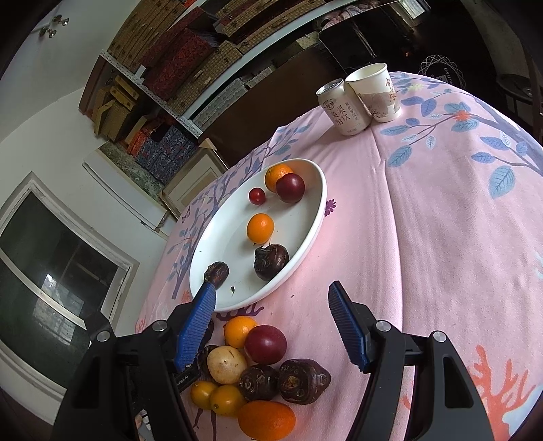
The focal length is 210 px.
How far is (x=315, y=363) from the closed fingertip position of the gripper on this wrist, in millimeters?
73

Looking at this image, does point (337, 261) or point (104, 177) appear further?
point (104, 177)

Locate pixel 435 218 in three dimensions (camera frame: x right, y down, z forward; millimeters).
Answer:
(139, -11, 139)

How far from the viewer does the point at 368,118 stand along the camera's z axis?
0.28m

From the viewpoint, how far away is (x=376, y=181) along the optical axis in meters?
0.21

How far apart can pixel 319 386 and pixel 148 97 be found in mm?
1717

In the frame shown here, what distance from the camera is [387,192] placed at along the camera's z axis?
0.641ft

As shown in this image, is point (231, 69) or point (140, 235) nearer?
point (231, 69)

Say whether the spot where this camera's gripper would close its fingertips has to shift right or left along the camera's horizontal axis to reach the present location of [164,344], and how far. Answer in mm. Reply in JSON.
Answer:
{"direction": "left", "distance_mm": 44}

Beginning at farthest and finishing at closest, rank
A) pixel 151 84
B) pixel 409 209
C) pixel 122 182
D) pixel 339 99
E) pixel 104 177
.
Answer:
pixel 122 182
pixel 104 177
pixel 151 84
pixel 339 99
pixel 409 209

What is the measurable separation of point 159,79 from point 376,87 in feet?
3.73

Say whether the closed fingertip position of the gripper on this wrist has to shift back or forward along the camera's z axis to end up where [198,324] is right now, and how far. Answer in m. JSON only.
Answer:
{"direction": "back", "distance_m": 0.044}

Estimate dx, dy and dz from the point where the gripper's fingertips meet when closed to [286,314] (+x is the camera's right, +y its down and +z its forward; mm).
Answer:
(12, 48, 71)

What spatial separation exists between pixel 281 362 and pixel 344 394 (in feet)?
0.23

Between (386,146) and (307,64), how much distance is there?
2.872 ft

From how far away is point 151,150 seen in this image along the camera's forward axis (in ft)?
4.29

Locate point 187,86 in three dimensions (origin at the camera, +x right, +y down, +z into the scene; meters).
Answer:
(-0.473, -0.806, 0.888)

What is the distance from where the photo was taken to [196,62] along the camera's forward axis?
74.1 centimetres

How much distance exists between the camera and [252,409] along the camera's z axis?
0.372ft

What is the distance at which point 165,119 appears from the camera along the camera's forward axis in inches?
50.09

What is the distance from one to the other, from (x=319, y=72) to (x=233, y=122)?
0.55 m

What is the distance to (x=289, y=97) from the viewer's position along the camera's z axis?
0.91 metres

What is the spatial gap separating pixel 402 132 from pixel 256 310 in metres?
0.30

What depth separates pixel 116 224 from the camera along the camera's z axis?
45.90 inches

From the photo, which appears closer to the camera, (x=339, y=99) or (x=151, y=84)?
(x=339, y=99)

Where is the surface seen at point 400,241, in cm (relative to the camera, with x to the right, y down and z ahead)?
(11.1, 0.9, 15.8)

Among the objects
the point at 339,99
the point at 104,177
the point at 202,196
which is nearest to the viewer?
the point at 339,99
